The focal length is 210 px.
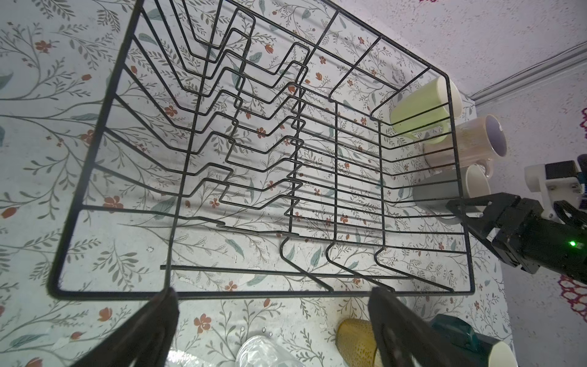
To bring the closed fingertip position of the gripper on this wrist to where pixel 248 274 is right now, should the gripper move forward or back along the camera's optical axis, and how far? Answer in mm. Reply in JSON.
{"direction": "forward", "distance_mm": 174}

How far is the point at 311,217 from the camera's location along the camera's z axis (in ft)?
1.057

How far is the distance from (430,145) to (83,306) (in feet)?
2.116

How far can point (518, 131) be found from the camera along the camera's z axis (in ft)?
2.010

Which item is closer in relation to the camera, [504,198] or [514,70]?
[504,198]

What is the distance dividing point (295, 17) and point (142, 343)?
1.559 ft

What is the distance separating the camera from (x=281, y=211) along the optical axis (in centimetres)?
30.4

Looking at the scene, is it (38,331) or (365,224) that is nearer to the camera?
(38,331)

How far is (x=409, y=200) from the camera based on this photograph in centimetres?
42.3

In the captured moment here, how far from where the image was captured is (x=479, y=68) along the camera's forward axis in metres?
0.604

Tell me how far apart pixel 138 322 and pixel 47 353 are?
8.77 inches

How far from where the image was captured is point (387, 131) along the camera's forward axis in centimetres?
43.6

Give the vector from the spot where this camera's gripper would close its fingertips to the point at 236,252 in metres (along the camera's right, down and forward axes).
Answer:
(-0.056, 0.036, 0.173)

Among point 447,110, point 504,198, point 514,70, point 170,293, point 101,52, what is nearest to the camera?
point 170,293

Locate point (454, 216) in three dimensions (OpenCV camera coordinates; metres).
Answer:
(0.290, 0.054, 0.338)

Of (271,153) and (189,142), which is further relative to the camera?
(271,153)

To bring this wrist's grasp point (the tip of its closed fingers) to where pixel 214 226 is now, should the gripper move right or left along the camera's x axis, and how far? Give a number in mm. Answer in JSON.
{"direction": "left", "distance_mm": 83}

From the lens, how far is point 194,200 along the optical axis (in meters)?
0.258

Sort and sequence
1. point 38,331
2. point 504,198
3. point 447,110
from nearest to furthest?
point 38,331
point 504,198
point 447,110

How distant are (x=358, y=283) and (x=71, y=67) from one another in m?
0.471

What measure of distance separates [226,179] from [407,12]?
0.558 m

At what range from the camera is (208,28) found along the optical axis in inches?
12.23

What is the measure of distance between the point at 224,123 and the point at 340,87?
243 millimetres

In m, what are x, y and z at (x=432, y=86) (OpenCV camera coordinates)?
(0.285, -0.166, 0.380)

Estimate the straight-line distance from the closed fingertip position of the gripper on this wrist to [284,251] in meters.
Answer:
0.204

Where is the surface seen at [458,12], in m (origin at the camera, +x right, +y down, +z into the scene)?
(0.413, -0.364, 0.469)

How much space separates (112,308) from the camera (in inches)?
8.20
